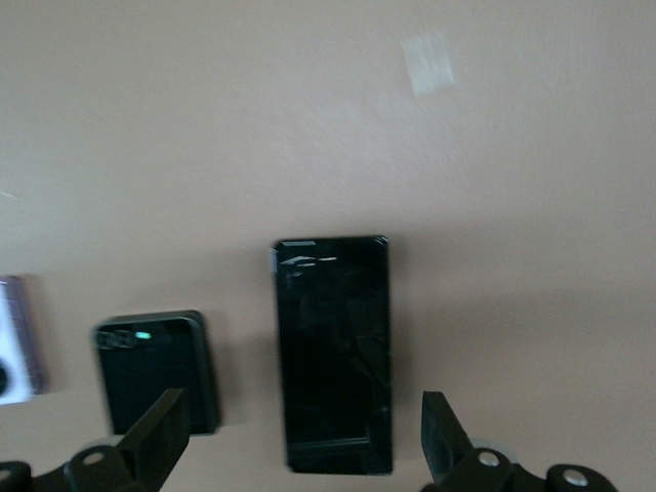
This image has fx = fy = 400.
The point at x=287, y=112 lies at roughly 0.240 m from the camera.
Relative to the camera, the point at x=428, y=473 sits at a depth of 0.269 m.
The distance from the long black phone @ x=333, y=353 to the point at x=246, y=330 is 0.063 m.
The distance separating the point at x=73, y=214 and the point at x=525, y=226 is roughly 0.289 m.
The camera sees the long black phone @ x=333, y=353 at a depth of 0.240 m.
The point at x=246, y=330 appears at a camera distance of 0.264 m.
